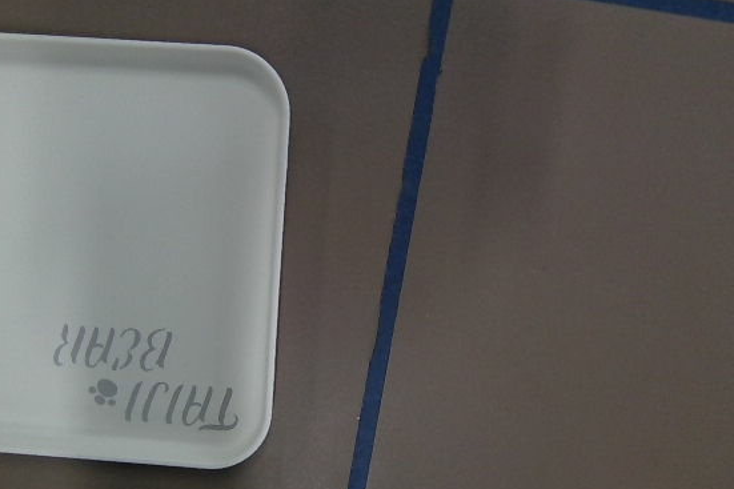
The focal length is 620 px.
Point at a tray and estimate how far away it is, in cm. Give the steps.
Position in the image: (84, 187)
Endpoints: (64, 455), (87, 39)
Apparent size = sqrt((87 - 64)**2 + (455 - 39)**2) = 417 px
Real size ~ 22.4 cm
Depth = focal length * real size / apparent size = 620 * 22.4 / 417 = 33.3 cm
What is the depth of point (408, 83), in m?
0.320
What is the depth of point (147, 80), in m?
0.321
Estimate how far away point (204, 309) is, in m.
0.336
